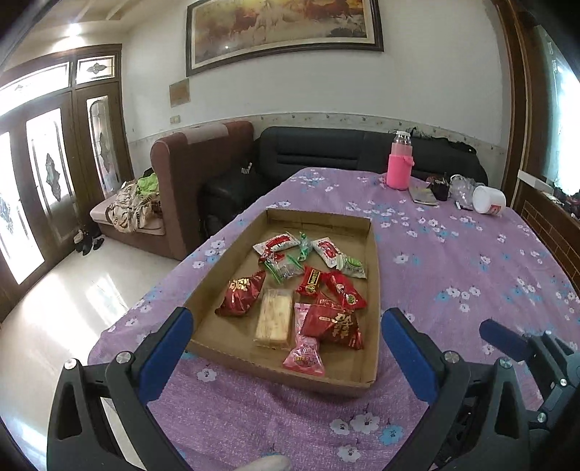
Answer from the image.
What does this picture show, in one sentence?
A shallow cardboard box holding assorted packets sits on a purple floral tablecloth in a room with sofas, with black and blue gripper parts at the edges of the view.
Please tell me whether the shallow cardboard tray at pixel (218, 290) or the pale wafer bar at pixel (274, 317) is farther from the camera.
the shallow cardboard tray
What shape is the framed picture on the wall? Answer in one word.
Rectangular
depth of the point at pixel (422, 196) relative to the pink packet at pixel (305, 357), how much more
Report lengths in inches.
15.2 inches
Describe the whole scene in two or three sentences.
A table covered with a purple flower-patterned cloth holds an open cardboard box of mostly red, green and pale packets, with a pink bottle and a white mug farther back. Behind it are a black sofa and a brown armchair-like seat against a pale wall with a large framed picture. Glass-paneled doors stand on the left, and black gripper parts with blue pads reach in from the bottom.
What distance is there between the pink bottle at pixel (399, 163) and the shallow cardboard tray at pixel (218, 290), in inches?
24.2 inches
